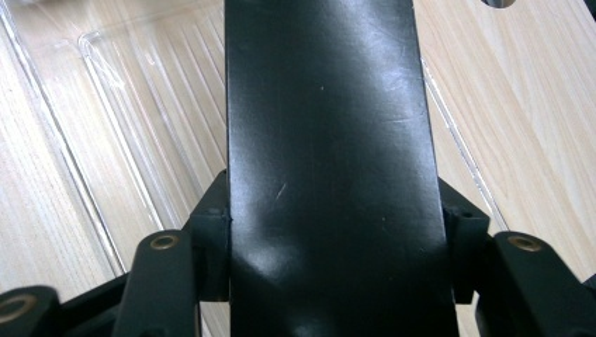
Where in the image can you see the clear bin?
(106, 120)

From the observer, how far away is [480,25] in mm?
254

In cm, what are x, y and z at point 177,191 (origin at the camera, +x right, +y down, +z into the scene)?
(-7.4, 1.4, 18.8)

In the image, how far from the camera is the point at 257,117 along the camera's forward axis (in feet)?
0.257

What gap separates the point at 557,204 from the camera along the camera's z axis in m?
0.241

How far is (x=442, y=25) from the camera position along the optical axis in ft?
0.809

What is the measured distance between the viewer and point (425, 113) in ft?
0.260

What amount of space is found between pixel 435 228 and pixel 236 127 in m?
0.055

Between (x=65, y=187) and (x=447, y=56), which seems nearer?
(x=65, y=187)

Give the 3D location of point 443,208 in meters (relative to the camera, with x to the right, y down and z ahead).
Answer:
(0.037, 0.010, 0.078)

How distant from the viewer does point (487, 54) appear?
251 millimetres

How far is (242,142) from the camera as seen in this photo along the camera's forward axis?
7.7 cm

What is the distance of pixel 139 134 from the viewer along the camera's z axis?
0.189 m

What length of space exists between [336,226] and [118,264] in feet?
0.519

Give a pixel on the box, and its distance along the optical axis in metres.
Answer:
(324, 106), 0.078 metres

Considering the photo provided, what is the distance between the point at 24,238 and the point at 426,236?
208 millimetres

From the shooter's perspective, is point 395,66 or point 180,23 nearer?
point 395,66

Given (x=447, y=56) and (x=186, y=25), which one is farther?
(x=447, y=56)

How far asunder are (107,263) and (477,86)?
11.39 inches
